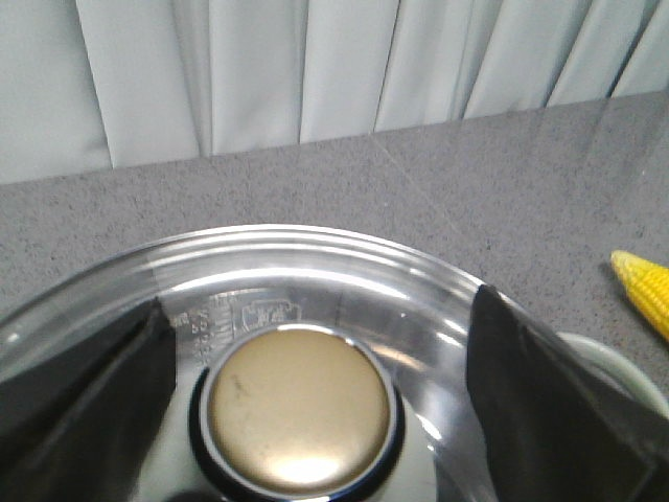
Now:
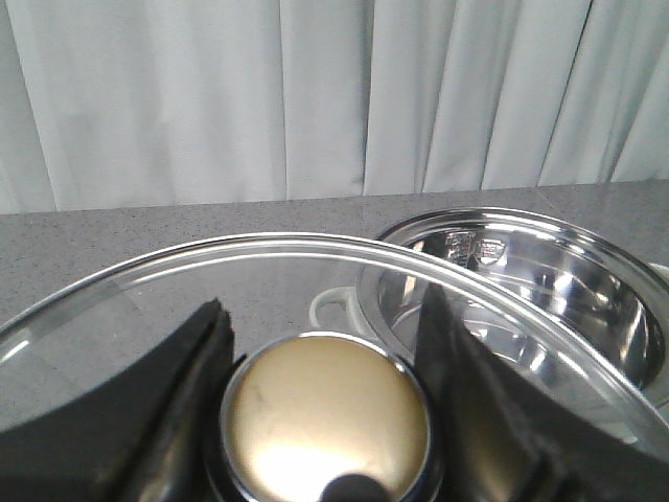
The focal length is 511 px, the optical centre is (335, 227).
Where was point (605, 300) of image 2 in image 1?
hidden
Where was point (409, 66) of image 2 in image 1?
out of view
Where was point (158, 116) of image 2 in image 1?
out of view
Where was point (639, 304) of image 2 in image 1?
hidden
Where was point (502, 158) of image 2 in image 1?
[323, 96]
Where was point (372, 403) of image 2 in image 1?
moved
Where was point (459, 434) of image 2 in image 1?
on the gripper
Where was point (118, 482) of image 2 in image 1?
on the gripper
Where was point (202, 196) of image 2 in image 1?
out of view
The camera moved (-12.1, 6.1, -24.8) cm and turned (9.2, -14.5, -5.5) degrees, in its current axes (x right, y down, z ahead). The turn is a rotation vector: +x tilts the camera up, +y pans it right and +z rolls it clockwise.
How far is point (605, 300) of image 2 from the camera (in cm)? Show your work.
Same point in image 1: hidden, so can't triangulate
Depth ~ 41.4 cm
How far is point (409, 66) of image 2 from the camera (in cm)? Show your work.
Same point in image 1: out of view, so can't triangulate
Depth ~ 67.8 cm
